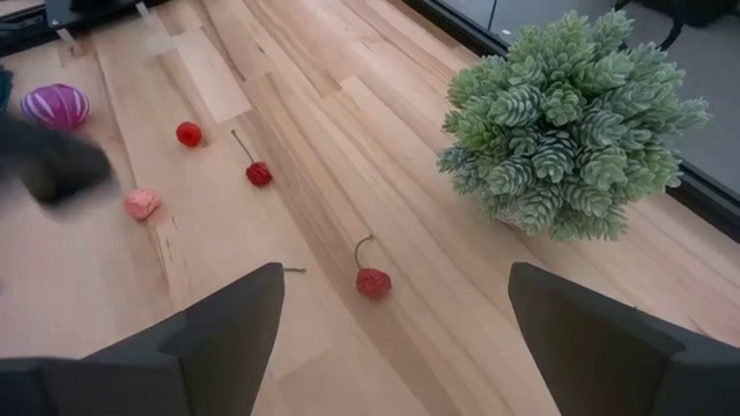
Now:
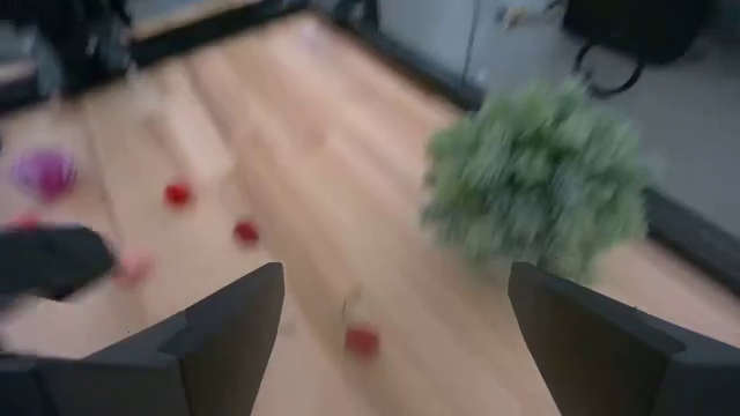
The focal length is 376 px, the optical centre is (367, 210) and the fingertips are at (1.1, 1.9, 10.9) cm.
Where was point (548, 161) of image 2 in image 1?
[582, 98]
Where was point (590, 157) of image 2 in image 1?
[629, 96]
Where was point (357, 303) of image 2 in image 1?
[370, 246]
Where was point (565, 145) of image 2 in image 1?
[603, 82]
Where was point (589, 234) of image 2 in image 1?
[618, 181]
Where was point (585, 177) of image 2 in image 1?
[621, 118]
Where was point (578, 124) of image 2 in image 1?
[617, 61]
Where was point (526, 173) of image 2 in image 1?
[559, 109]
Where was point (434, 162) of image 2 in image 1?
[458, 100]
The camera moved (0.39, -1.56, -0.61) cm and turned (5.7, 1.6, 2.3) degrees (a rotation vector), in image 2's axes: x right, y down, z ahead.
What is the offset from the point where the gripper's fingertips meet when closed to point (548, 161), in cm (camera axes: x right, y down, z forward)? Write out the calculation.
Match in image 1: (582, 98)
Lens distortion: small
Without the rotation = (582, 98) rotated by (-5.7, -1.6, -2.3) degrees = (559, 131)
Parallax in y = 131 - 161 = -30 px
Pixels from centre = 131 - 210 = -79 px
Depth = (focal length * move down - pixels from centre * move ahead) / parallax = (376 * (-1.56) - (-79) * (-0.61)) / (-30) = (-586.56 - 48.19) / (-30) = -634.75 / (-30) = 21.2 cm
Right of the camera = (x - centre x) * depth / focal length = (548 - 367) * 21.2 / 376 = 10.2 cm
Down from the camera = (y - centre y) * depth / focal length = (161 - 210) * 21.2 / 376 = -2.8 cm
Offset = (right, down, depth) - fingertips = (10.2, -2.8, 21.2) - (1.1, 1.9, 10.9) = (9.1, -4.7, 10.3) cm
Would closing now pinch that exact spot? no
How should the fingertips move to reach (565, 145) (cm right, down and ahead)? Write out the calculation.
Match in image 1: (603, 82)
Lens distortion: small
Without the rotation = (603, 82) rotated by (-5.7, -1.6, -2.3) degrees = (578, 116)
Parallax in y = 116 - 145 = -29 px
Pixels from centre = 116 - 210 = -94 px
Depth = (focal length * move down - pixels from centre * move ahead) / parallax = (376 * (-1.56) - (-94) * (-0.61)) / (-29) = (-586.56 - 57.34) / (-29) = -643.9 / (-29) = 22.2 cm
Right of the camera = (x - centre x) * depth / focal length = (565 - 367) * 22.2 / 376 = 11.7 cm
Down from the camera = (y - centre y) * depth / focal length = (145 - 210) * 22.2 / 376 = -3.8 cm
Offset = (right, down, depth) - fingertips = (11.7, -3.8, 22.2) - (1.1, 1.9, 10.9) = (10.6, -5.7, 11.3) cm
Would closing now pinch that exact spot? no
